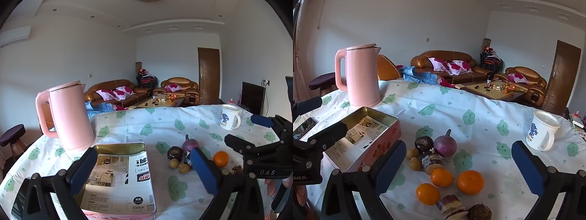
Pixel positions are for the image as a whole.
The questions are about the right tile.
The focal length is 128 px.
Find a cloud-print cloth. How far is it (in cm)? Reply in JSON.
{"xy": [477, 107], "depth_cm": 45.0}
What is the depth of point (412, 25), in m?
2.268
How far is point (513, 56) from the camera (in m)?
3.820
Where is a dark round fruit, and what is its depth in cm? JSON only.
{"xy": [424, 143], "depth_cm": 26.5}
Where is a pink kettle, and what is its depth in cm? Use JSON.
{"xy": [359, 76], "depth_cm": 33.4}
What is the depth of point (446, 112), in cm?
44.0
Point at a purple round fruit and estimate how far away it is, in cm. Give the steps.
Pixel: (445, 145)
Opposite edges: (440, 135), (453, 155)
Size in pixels = sqrt((453 - 440)**2 + (155 - 135)**2) = 24 px
True size ~ 4.9 cm
Depth = focal length * true size / size in pixels = 128 * 4.9 / 24 = 26.1 cm
